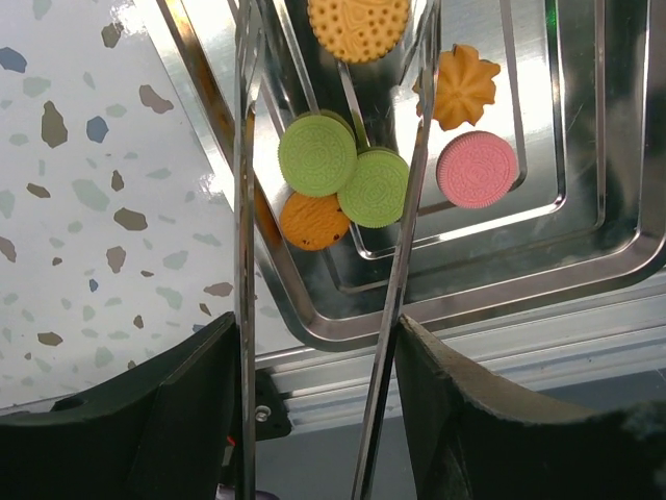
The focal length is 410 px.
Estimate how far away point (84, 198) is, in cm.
25.4
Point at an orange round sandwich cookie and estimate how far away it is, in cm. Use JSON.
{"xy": [357, 30], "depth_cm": 19.5}
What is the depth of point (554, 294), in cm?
26.9
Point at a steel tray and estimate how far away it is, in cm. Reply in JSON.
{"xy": [577, 229], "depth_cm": 25.6}
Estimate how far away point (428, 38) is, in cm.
20.6
